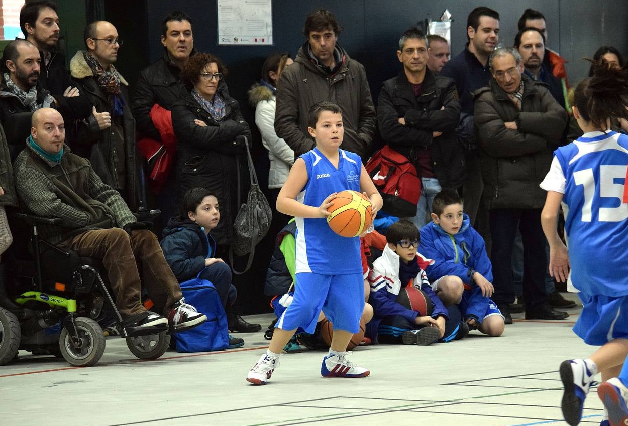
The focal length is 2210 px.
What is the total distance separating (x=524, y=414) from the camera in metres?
10.2

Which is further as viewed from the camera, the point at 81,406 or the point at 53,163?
the point at 53,163

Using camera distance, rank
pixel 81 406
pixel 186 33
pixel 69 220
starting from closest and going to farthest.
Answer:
pixel 81 406 → pixel 69 220 → pixel 186 33

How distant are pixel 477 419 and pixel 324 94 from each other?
9006mm

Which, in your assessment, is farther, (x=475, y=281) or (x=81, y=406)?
(x=475, y=281)

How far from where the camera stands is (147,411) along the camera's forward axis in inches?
439

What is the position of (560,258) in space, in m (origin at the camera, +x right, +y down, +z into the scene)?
(1.16, 0.21, 10.37)

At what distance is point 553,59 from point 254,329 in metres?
5.02

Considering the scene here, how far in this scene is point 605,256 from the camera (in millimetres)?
9903

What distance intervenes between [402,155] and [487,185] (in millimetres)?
864

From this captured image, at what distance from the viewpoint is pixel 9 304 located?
1563cm

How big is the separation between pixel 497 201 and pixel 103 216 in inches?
178

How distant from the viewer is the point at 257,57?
2120 centimetres

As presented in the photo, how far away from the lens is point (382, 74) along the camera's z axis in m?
22.4

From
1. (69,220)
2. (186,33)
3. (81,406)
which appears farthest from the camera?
(186,33)

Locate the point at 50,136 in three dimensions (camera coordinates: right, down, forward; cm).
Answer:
(-187, -55, 1571)

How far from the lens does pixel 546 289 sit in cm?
2130

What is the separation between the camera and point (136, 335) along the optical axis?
15.1 metres

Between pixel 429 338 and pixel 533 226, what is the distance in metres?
3.28

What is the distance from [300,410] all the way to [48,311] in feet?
16.5

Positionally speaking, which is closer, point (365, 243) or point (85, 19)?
point (365, 243)

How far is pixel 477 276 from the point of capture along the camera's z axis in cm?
1771

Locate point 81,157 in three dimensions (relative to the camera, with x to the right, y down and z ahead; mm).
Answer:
(-1778, -426, 16885)
